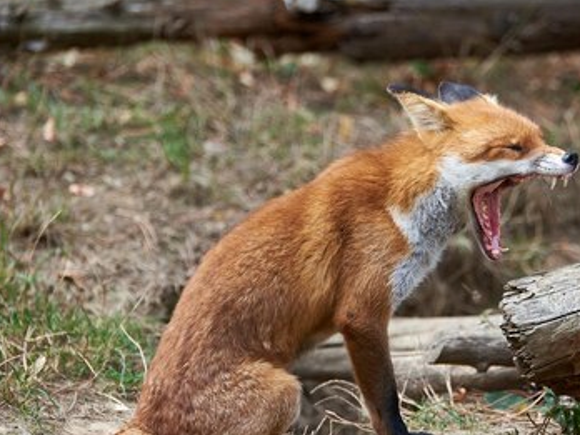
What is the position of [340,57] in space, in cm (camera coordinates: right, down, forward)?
(44, -139, 2027)

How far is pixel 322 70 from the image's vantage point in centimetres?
2050

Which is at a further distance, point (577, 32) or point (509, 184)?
point (577, 32)

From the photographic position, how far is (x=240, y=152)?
17694mm

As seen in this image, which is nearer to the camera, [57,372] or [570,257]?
[57,372]

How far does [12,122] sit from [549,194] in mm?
4123

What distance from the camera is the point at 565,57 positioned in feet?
73.6

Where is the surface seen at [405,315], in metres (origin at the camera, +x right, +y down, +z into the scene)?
(0.84, 0.71, 16.93)

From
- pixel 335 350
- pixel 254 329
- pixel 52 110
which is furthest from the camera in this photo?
pixel 52 110

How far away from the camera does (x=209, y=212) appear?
16.4 metres

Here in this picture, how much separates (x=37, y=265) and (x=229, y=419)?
421cm

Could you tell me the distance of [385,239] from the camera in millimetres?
11297

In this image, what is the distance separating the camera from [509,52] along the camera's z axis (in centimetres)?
2003

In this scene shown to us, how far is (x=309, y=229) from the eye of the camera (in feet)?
37.2

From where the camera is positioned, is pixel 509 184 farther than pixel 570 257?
No

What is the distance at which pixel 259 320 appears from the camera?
11.0 metres

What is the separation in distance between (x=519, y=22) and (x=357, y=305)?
8.74m

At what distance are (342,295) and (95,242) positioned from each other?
4492mm

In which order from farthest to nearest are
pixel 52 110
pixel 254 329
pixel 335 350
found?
pixel 52 110 > pixel 335 350 > pixel 254 329

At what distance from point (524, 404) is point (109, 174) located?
5011 millimetres

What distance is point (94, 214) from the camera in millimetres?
15935

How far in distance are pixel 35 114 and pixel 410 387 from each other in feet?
16.2

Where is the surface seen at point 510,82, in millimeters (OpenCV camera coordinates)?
(1965, -1202, 20793)
